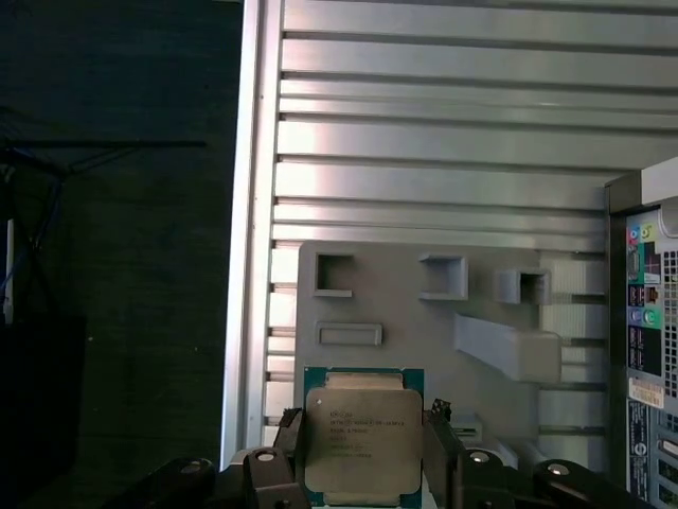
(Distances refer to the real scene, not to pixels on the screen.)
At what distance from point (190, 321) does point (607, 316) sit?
1078 millimetres

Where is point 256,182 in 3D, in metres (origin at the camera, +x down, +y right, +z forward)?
(-0.072, -0.075, 0.390)

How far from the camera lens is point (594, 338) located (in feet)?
1.25

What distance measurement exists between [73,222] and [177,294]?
382mm

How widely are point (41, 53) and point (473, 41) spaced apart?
55.86 inches

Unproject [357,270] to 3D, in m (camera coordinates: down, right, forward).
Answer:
(0.010, 0.018, 0.378)

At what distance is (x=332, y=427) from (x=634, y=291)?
1.081 ft

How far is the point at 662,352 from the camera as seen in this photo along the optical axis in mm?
324

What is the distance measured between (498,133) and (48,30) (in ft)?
4.88

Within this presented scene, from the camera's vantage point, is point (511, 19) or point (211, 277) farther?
point (211, 277)

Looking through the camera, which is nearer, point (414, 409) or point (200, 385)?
point (414, 409)

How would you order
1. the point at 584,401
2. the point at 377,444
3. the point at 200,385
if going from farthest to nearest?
the point at 200,385
the point at 584,401
the point at 377,444

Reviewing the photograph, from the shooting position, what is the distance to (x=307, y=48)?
1.298 ft

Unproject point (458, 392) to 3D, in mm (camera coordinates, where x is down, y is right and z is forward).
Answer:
(118, 107, 372)

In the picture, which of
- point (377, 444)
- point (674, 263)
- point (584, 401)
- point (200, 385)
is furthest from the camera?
point (200, 385)

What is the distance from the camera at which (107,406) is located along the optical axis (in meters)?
1.20

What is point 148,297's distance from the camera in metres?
1.22

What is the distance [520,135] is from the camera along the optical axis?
0.39 metres

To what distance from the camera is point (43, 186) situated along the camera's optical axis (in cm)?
116.9

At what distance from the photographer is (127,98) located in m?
1.25

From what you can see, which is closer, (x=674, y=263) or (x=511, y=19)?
(x=674, y=263)

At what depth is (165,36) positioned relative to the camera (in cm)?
126.1

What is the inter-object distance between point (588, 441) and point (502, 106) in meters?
0.32
